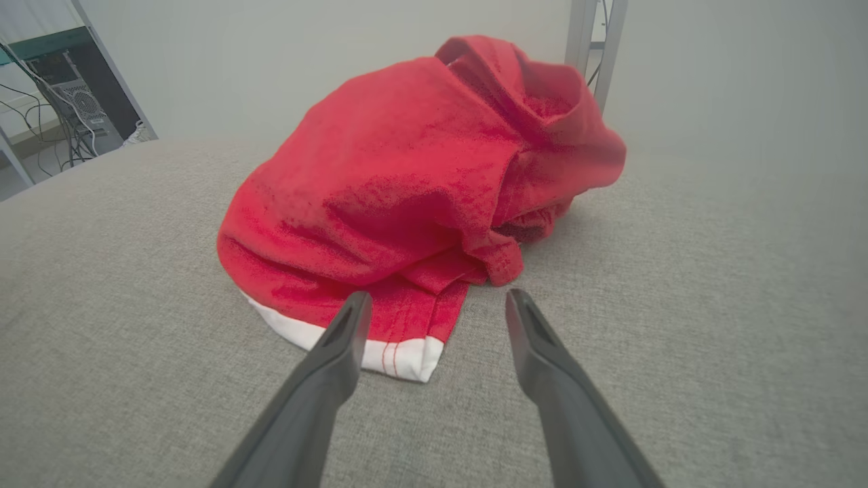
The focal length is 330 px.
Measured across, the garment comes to 15.7 cm.
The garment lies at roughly 11.8 cm from the camera.
